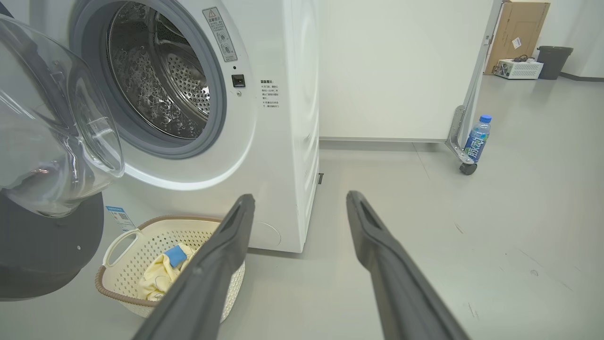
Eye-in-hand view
Which is farther out, the bottle seen at column 476, row 137 or pixel column 291, row 83? Answer in a sentence.
Of the pair the bottle seen at column 476, row 137 and pixel column 291, row 83, the one farther out is the bottle seen at column 476, row 137.
What's the camera's distance to pixel column 276, row 312, in meters? A rough figure will do. Answer in a sentence.
Along the camera's viewing axis, pixel column 276, row 312 is 0.51 m out.
Report the depth value at pixel column 514, row 243. (in meters) A rough figure will do. Answer in a sentence.
The camera is separated from pixel column 514, row 243 by 0.62 m.
Depth to pixel column 223, row 115, please. (in meters) A rough figure will do. Answer in a sentence.
Relative to the camera, pixel column 223, row 115 sits at a depth of 0.45 m.
